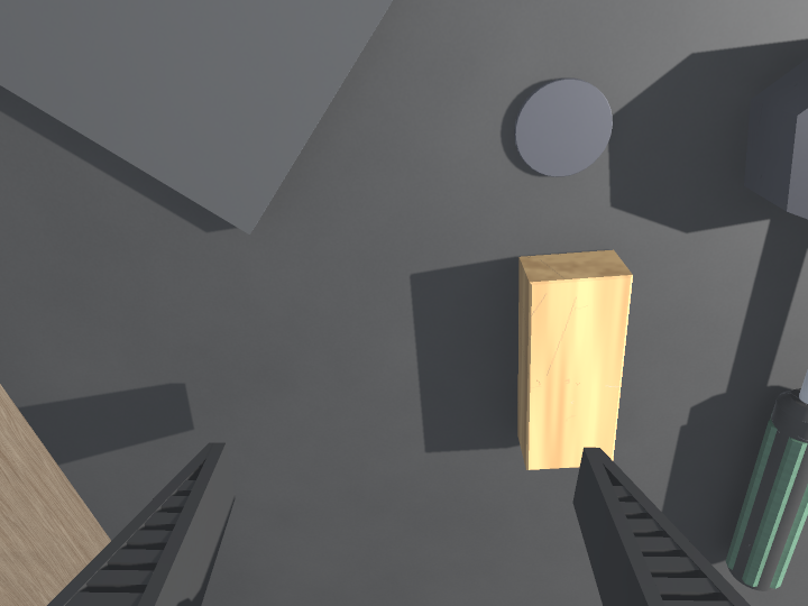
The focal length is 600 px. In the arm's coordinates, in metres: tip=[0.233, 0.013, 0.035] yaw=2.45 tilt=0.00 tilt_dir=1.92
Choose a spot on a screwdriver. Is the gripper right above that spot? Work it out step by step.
Screwdriver: pixel (774, 497)
Spot straight below the gripper: (405, 338)
Error right in the image ≈ 0.117 m
Error up in the image ≈ -0.049 m
Image right, in the arm's axes = (cos(yaw), sin(yaw)) = (cos(2.45), sin(2.45)) = (-0.770, 0.638)
Image up, in the arm's axes = (-sin(yaw), cos(yaw)) = (-0.638, -0.770)
Move = error right × image right + error up × image up = 0.117 × (-0.770, 0.638) + (-0.049) × (-0.638, -0.770) = (-0.059, 0.112) m
Target = tip + move = (0.233, 0.013) + (-0.059, 0.112) = (0.174, 0.125) m
Length of the move = √((-0.059)² + 0.112²) = 0.127 m
Lined up (within 0.02 m)? 0.127 ≥ 0.02, so no
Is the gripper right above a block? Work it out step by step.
Block: pixel (570, 355)
Spot straight below the gripper: (405, 338)
Error right in the image ≈ 0.045 m
Error up in the image ≈ 0.006 m (measured parallel to the ground, though from here the point appears below the landing spot)
Image right, in the arm's axes = (cos(yaw), sin(yaw)) = (cos(2.45), sin(2.45)) = (-0.770, 0.638)
Image up, in the arm's axes = (-sin(yaw), cos(yaw)) = (-0.638, -0.770)
Move = error right × image right + error up × image up = 0.045 × (-0.770, 0.638) + 0.006 × (-0.638, -0.770) = (-0.038, 0.024) m
Target = tip + move = (0.233, 0.013) + (-0.038, 0.024) = (0.195, 0.037) m
Length of the move = √((-0.038)² + 0.024²) = 0.045 m
Lined up (within 0.02 m)? 0.045 ≥ 0.02, so no
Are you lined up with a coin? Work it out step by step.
Coin: pixel (562, 127)
Spot straight below the gripper: (405, 338)
Error right in the image ≈ 0.039 m
Error up in the image ≈ 0.063 m
Image right, in the arm's axes = (cos(yaw), sin(yaw)) = (cos(2.45), sin(2.45)) = (-0.770, 0.638)
Image up, in the arm's axes = (-sin(yaw), cos(yaw)) = (-0.638, -0.770)
Move = error right × image right + error up × image up = 0.039 × (-0.770, 0.638) + 0.063 × (-0.638, -0.770) = (-0.070, -0.024) m
Target = tip + move = (0.233, 0.013) + (-0.070, -0.024) = (0.163, -0.011) m
Length of the move = √((-0.070)² + (-0.024)²) = 0.074 m
Lined up (within 0.02 m)? 0.074 ≥ 0.02, so no
